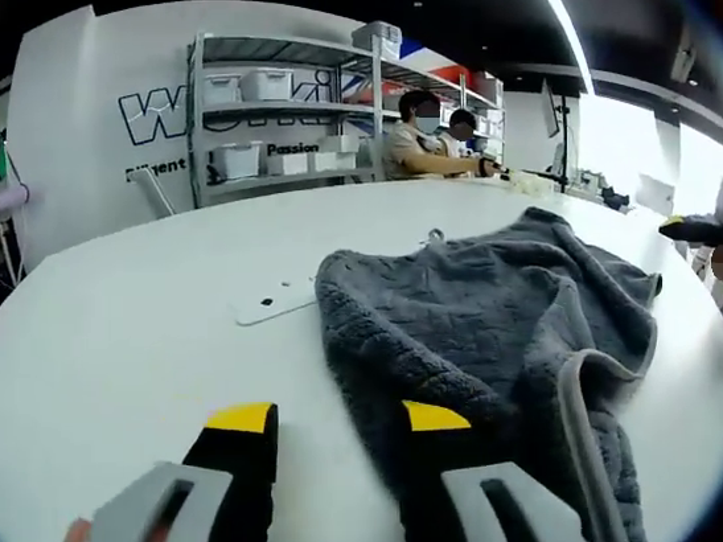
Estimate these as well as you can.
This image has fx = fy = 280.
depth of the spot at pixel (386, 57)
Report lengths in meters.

1.76 m, roughly.

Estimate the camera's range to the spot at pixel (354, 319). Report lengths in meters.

I'd say 0.16 m.

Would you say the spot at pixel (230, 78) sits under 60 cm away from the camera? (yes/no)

No.

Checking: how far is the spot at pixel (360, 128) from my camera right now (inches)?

93 in from the camera.

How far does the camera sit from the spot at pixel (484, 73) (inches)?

About 116 in from the camera.

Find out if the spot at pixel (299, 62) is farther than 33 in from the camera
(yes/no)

Yes.

